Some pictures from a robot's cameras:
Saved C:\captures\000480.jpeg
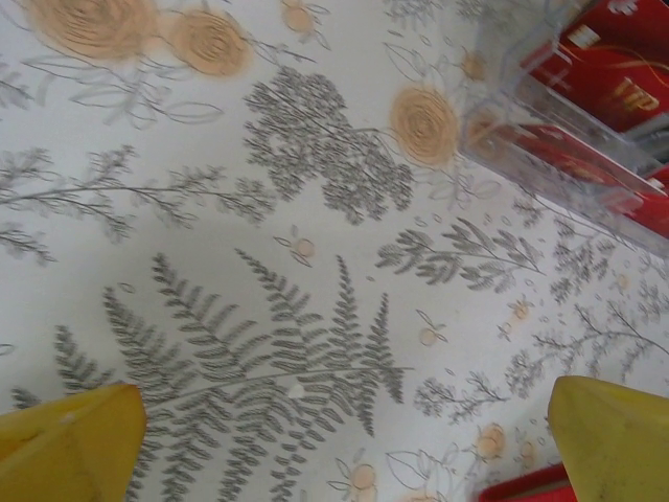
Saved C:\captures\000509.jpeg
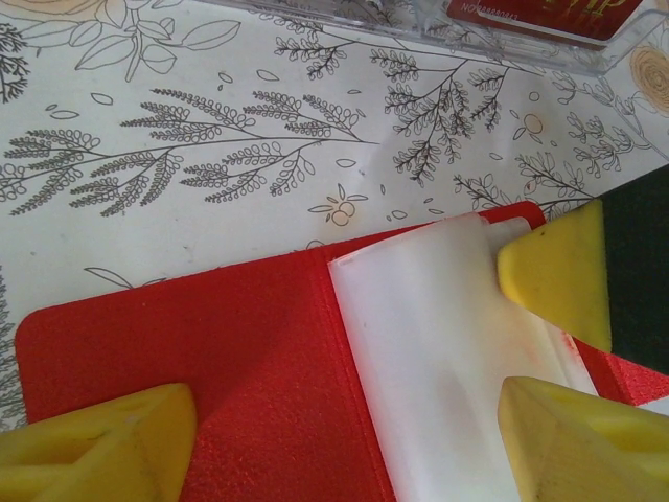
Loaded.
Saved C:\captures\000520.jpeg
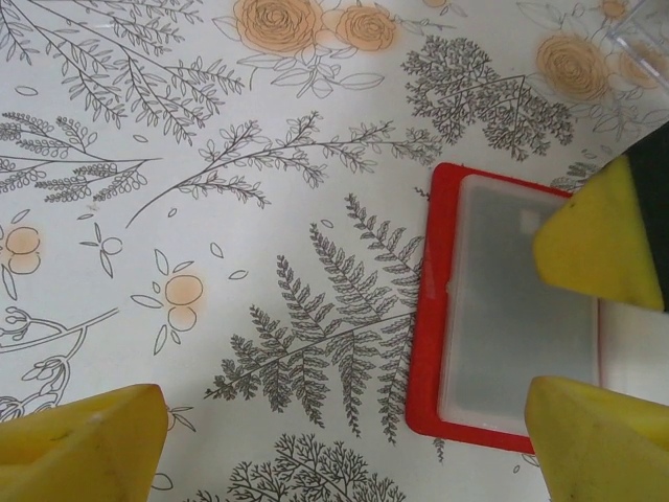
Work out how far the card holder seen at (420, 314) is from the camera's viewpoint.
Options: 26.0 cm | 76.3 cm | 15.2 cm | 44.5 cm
15.2 cm
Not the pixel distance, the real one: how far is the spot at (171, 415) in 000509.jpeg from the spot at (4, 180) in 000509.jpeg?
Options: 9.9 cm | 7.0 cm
7.0 cm
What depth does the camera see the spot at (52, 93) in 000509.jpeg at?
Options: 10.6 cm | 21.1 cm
10.6 cm
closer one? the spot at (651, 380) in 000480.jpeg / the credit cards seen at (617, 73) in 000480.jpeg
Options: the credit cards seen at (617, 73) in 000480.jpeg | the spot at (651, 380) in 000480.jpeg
the credit cards seen at (617, 73) in 000480.jpeg
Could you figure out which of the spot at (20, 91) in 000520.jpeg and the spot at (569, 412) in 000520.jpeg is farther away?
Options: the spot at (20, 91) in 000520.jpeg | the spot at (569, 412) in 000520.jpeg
the spot at (20, 91) in 000520.jpeg
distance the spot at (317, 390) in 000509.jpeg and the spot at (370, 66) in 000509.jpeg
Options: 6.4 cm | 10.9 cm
10.9 cm
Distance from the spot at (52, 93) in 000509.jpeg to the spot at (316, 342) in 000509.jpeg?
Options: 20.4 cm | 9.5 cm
9.5 cm
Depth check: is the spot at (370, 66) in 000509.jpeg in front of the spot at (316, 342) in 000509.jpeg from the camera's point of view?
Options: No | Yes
No
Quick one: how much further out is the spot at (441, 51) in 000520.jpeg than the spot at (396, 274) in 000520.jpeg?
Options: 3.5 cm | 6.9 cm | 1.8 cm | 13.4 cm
3.5 cm
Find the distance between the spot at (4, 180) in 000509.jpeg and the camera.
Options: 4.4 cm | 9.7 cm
9.7 cm
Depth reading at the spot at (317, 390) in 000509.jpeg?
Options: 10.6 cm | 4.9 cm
10.6 cm
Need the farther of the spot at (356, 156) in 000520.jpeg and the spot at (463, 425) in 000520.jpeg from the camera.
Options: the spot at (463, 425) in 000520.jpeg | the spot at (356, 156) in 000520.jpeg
the spot at (356, 156) in 000520.jpeg
